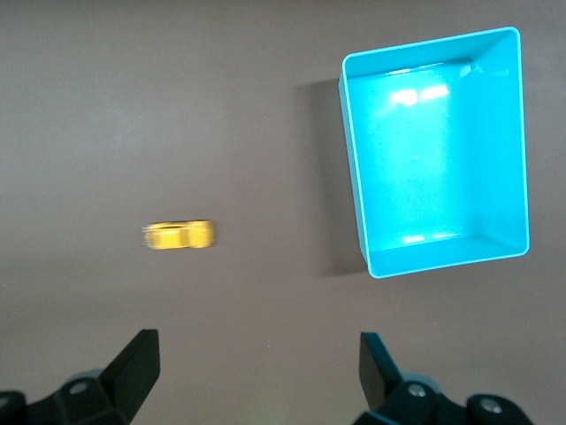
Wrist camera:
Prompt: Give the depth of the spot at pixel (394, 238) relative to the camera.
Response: about 61 centimetres

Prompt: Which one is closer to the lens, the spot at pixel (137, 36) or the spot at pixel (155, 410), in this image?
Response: the spot at pixel (137, 36)

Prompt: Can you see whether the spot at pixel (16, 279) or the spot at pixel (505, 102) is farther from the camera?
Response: the spot at pixel (16, 279)

